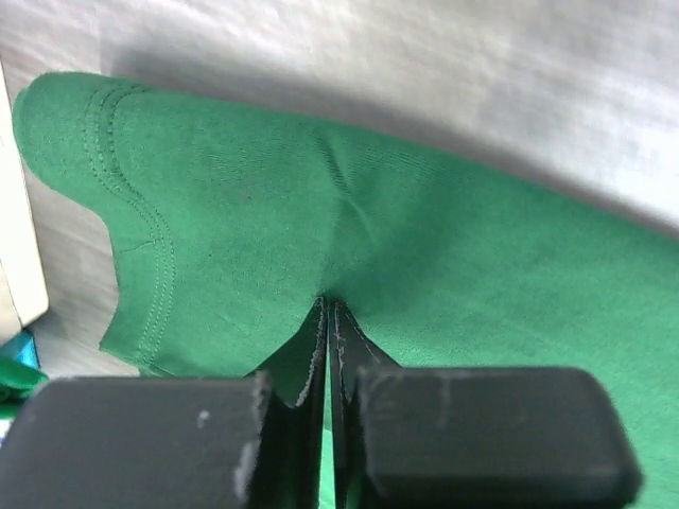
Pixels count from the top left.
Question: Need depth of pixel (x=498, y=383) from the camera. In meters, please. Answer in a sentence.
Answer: Pixel (x=498, y=383) sits about 0.034 meters away.

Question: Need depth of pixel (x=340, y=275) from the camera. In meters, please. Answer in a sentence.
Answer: Pixel (x=340, y=275) sits about 0.145 meters away.

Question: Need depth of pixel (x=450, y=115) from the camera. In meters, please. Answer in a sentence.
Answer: Pixel (x=450, y=115) sits about 0.104 meters away.

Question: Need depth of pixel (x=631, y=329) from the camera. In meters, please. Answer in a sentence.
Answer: Pixel (x=631, y=329) sits about 0.118 meters away.

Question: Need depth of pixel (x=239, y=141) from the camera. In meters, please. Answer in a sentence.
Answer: Pixel (x=239, y=141) sits about 0.127 meters away.

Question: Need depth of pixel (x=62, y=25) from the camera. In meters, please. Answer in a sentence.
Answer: Pixel (x=62, y=25) sits about 0.126 meters away.

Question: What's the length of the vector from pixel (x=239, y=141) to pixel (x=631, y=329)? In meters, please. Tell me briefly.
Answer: roughly 0.128 meters

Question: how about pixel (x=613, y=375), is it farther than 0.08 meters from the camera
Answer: yes

